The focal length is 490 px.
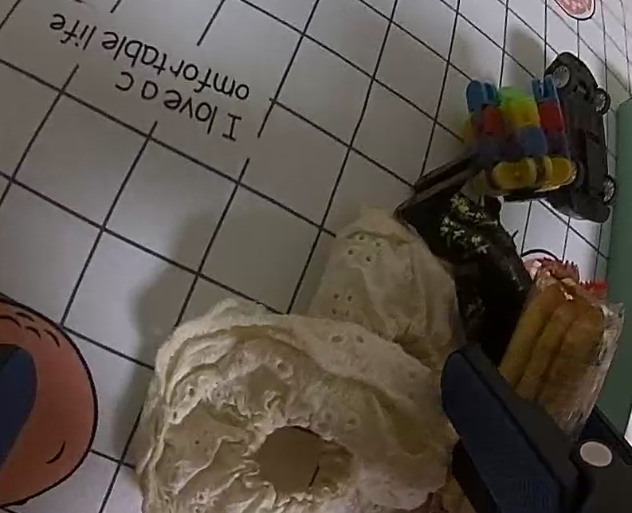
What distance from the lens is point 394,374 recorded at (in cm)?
10.9

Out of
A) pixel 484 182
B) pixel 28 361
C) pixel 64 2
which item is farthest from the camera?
pixel 484 182

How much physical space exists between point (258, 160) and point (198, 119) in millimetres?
22

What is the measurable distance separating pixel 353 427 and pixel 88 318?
0.073 meters

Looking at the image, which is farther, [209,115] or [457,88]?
[457,88]

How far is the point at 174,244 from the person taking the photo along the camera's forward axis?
0.131 meters

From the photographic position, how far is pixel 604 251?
219 millimetres

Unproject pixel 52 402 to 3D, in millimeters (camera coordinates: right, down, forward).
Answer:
(-68, 41, 113)

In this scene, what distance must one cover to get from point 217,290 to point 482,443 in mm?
81

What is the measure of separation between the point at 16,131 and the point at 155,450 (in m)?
0.094

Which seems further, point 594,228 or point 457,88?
point 594,228

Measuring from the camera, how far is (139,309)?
125 mm

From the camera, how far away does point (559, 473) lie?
0.232 ft

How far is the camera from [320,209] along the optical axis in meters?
0.151

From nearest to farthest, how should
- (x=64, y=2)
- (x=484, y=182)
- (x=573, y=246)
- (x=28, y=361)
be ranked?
(x=28, y=361) < (x=64, y=2) < (x=484, y=182) < (x=573, y=246)

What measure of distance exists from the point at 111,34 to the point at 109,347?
0.092 m

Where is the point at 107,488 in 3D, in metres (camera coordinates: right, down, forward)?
(-0.055, 0.067, 0.118)

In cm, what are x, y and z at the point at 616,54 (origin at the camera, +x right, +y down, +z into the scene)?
(19.9, -12.0, 25.1)

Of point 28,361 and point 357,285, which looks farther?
point 357,285

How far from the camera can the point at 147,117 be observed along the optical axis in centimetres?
12.9

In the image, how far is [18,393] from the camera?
0.088 m

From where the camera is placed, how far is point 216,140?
0.451 ft

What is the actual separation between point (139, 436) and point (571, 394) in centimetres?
11.5
